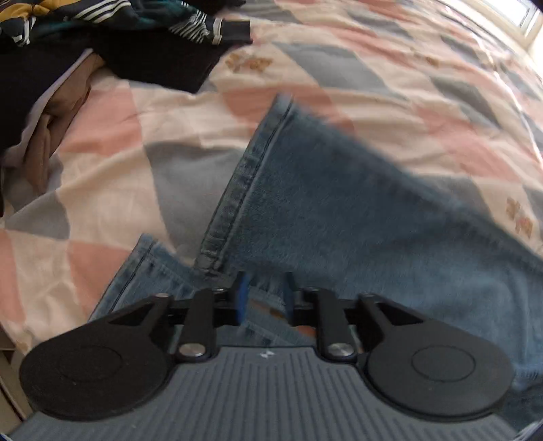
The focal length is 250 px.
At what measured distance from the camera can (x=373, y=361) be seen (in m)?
0.053

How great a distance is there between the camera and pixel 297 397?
0.145 ft

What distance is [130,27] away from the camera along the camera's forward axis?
0.239 m

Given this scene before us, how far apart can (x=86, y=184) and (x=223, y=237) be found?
168 mm

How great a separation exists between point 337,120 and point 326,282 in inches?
7.13

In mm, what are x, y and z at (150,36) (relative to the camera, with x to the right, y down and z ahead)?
(-178, -271, 280)

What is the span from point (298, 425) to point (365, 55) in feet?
1.432

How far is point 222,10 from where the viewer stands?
0.374 meters

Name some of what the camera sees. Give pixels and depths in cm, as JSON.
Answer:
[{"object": "jeans", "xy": [339, 204], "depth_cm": 17.5}, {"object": "quilt", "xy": [112, 136], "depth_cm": 23.2}]

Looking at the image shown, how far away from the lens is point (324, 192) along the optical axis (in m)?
0.175

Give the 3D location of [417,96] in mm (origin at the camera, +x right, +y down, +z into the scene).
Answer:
(223, -176, 295)

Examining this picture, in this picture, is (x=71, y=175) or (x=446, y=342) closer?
(x=446, y=342)

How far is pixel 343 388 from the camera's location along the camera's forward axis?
4.6 cm

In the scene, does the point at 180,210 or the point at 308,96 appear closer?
the point at 180,210

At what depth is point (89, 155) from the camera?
0.221m

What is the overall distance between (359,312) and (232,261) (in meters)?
0.105

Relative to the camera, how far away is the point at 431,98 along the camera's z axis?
29.8 cm

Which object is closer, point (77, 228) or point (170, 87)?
point (77, 228)
